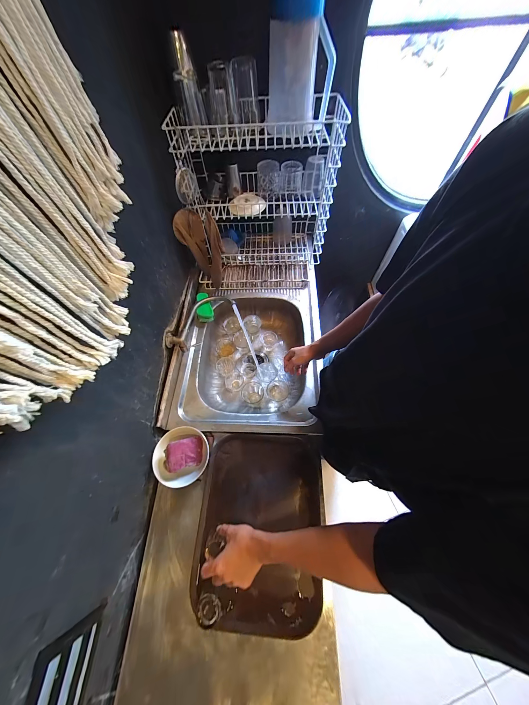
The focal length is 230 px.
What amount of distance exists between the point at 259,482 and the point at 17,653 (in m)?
0.46

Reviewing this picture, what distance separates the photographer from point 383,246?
1.06 m

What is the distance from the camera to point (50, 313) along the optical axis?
0.27 meters

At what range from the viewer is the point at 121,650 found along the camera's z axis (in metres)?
0.49

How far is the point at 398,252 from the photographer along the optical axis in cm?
37.2

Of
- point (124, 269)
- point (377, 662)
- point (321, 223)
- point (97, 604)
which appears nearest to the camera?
point (124, 269)

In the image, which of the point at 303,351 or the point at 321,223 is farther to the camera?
the point at 321,223

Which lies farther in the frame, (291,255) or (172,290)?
(291,255)

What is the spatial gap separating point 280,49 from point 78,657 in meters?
1.32

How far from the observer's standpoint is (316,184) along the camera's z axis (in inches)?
35.02

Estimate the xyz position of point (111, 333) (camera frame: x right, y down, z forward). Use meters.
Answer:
(-0.262, -0.033, 0.387)

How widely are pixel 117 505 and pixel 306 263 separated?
98.8 centimetres

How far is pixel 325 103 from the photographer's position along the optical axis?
2.109 ft

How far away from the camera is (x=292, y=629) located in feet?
1.62

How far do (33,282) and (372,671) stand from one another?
1929 mm

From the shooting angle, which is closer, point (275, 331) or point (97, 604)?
point (97, 604)

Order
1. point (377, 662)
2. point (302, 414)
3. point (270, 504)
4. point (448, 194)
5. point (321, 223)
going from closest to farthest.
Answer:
point (448, 194) → point (270, 504) → point (302, 414) → point (321, 223) → point (377, 662)

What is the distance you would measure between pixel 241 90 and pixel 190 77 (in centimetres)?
17.2

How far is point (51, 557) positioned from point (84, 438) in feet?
0.54

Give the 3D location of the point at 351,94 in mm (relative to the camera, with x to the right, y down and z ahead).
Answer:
(267, -791, 694)

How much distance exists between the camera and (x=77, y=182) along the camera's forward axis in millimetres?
312

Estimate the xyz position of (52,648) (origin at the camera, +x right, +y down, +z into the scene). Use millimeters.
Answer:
(-321, 449, 343)

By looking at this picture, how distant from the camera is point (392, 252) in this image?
1.11m
